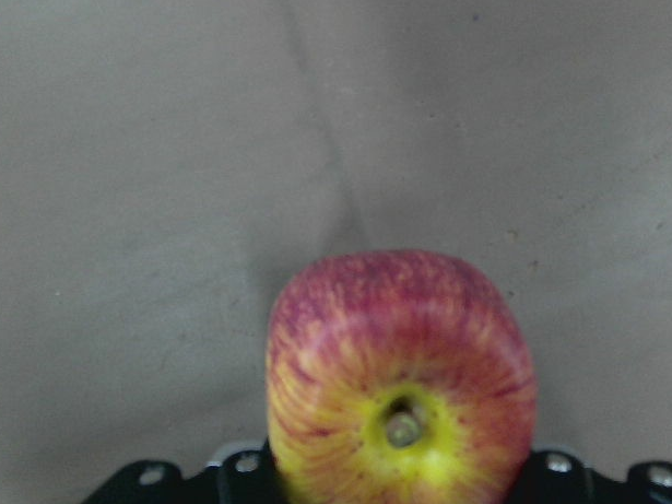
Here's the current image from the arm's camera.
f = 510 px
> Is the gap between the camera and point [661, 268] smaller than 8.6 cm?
No
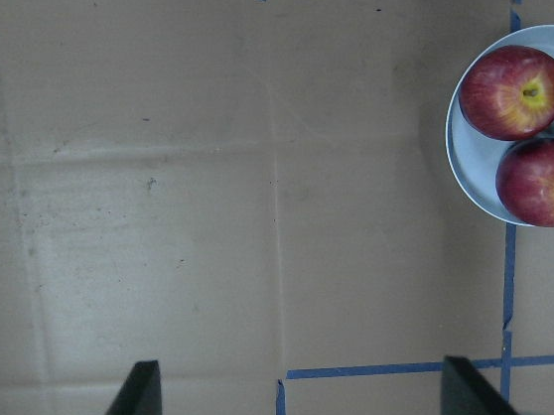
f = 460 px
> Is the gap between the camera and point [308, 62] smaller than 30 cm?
No
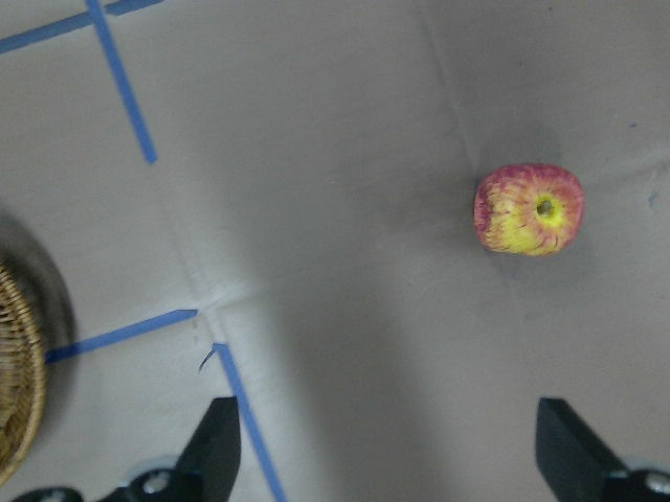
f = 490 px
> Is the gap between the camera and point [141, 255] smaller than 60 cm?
Yes
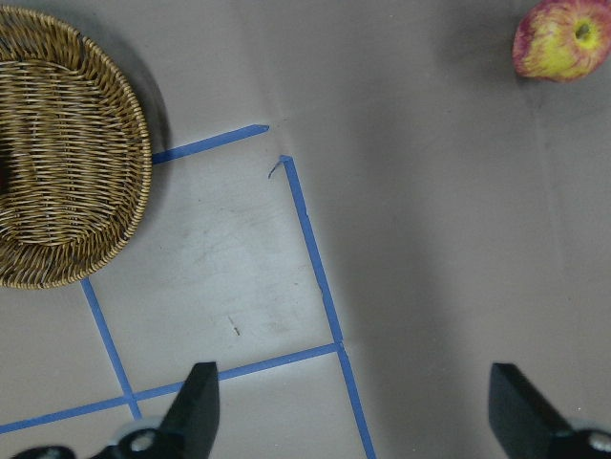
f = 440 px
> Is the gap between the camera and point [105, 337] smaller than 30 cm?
No
